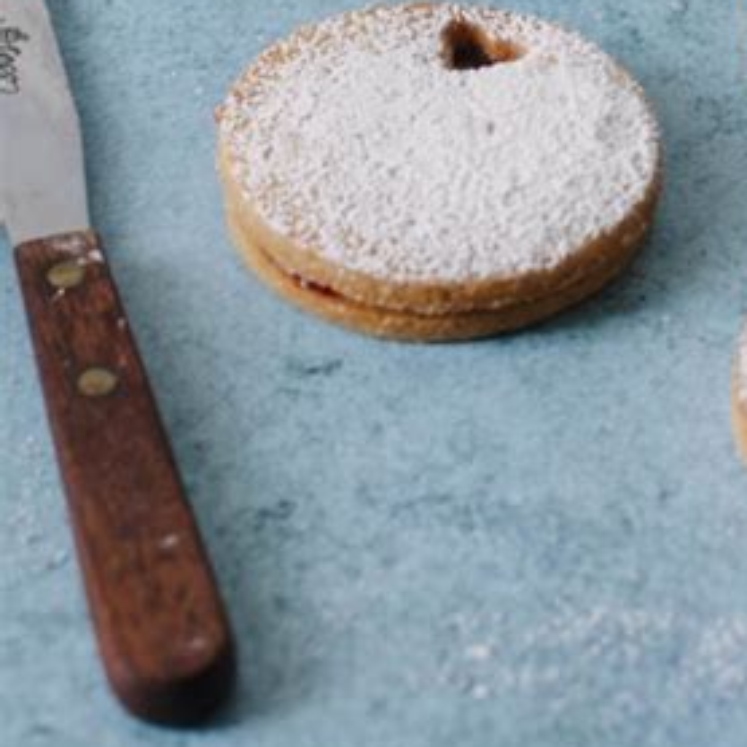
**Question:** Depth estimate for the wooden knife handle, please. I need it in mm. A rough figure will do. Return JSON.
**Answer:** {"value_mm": 628}

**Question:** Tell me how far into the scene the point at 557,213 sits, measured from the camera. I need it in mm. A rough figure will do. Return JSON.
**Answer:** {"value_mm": 671}

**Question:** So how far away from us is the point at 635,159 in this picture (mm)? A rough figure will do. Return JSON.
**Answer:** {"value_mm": 683}

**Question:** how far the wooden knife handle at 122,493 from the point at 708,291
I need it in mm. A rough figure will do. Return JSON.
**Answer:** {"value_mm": 105}

